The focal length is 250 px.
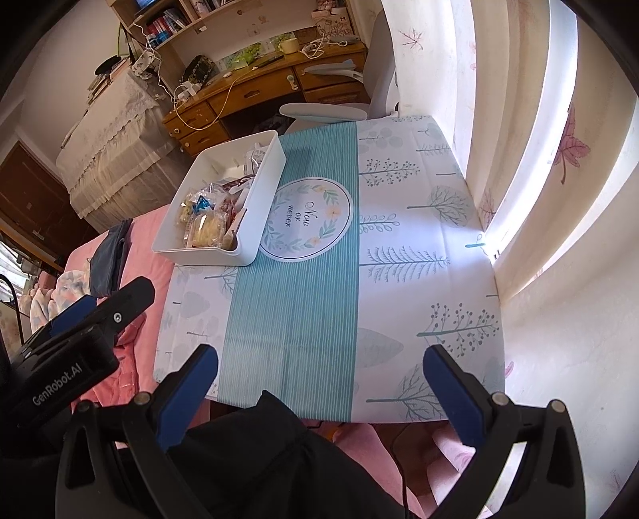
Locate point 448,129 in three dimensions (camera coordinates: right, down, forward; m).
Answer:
(0.289, -0.329, 0.425)

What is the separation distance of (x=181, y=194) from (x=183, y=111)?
929 millimetres

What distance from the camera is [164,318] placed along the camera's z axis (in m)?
0.457

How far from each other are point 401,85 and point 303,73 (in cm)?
69.1

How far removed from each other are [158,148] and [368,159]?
1.369 m

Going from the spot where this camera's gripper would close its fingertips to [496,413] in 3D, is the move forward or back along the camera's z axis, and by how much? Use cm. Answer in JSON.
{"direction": "back", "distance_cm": 7.1}

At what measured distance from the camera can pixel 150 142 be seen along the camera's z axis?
41.01 inches

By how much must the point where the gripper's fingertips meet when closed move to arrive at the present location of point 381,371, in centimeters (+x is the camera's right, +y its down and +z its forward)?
(8.3, 9.6, 18.2)

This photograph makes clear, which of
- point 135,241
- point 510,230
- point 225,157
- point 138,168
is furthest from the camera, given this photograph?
point 138,168

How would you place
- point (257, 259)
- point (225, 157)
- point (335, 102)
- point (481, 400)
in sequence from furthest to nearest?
point (335, 102) → point (225, 157) → point (257, 259) → point (481, 400)

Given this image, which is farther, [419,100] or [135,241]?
[135,241]

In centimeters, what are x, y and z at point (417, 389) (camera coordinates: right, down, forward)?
(13.2, 15.5, 28.6)

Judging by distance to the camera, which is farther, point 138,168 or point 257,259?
point 138,168

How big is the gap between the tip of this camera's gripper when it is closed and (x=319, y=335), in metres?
0.232

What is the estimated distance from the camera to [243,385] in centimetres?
35.3

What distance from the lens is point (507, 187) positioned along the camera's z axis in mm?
233

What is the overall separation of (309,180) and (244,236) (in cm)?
19.7

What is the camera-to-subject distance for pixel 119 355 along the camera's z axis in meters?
0.589

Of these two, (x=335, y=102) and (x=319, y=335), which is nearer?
(x=319, y=335)

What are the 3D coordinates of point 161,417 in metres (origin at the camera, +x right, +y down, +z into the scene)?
(-0.055, 0.049, 0.061)

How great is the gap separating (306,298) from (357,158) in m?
0.321

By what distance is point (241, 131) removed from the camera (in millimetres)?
1283

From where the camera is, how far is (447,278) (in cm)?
33.5

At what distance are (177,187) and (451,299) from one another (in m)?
1.654

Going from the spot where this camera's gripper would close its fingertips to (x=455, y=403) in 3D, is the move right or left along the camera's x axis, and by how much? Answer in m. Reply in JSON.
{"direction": "right", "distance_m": 0.053}

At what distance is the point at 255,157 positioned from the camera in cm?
47.9

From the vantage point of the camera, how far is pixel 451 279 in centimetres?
33.3
